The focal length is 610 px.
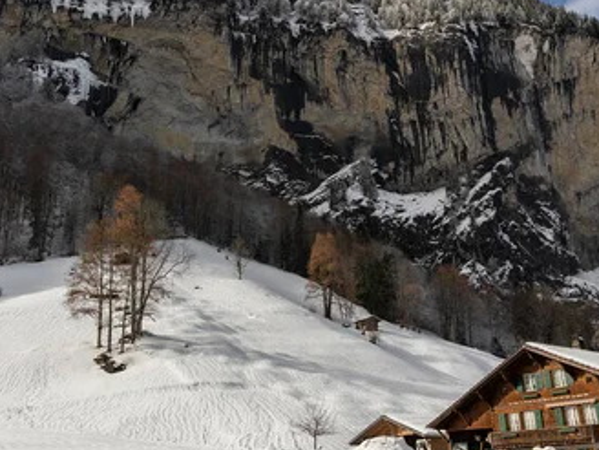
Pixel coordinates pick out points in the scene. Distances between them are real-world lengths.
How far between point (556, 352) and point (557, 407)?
2.44m

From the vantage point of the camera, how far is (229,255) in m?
72.0

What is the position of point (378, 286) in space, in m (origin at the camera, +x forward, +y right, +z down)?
(70.44, 8.83, 6.90)

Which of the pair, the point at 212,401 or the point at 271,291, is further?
the point at 271,291

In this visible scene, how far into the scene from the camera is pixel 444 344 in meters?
58.5

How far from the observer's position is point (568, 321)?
8248cm

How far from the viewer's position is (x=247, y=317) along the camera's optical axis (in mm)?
47803

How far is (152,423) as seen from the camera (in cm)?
2835

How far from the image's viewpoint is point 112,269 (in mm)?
39887

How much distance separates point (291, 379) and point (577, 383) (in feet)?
49.3

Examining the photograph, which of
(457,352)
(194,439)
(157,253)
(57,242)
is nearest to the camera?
(194,439)

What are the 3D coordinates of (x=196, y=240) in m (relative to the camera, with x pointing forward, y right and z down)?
(75.66, -12.91, 1.95)

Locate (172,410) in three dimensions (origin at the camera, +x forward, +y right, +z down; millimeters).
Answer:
(29846, -6227, 9042)

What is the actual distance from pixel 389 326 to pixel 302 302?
9237 millimetres

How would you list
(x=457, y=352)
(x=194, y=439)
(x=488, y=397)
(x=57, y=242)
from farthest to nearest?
1. (x=57, y=242)
2. (x=457, y=352)
3. (x=488, y=397)
4. (x=194, y=439)

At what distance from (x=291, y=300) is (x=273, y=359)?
1925 centimetres

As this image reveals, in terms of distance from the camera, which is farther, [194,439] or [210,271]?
[210,271]

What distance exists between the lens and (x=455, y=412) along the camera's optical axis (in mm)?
31958

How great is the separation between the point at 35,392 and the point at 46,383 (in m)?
1.32

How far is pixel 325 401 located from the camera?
33.6 metres

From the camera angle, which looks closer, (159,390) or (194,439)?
(194,439)

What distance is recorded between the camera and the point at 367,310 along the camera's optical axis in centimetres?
6866

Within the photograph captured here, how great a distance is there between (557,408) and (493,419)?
3.77m
